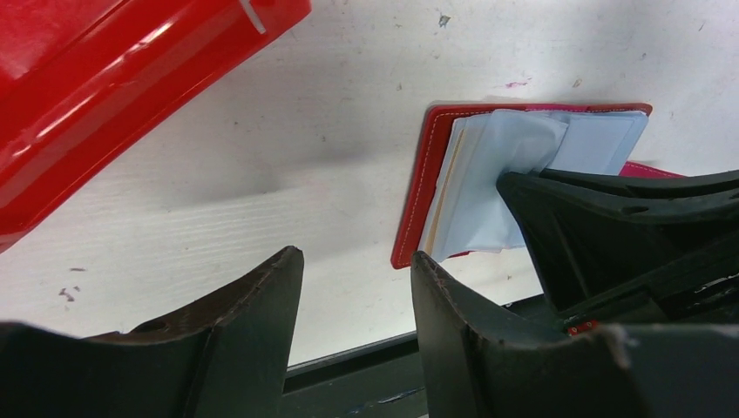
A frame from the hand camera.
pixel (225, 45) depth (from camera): 0.10 m
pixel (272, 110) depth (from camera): 0.15 m
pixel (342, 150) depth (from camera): 0.17 m
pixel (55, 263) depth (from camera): 0.16 m
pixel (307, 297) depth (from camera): 0.23 m
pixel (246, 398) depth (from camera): 0.08 m
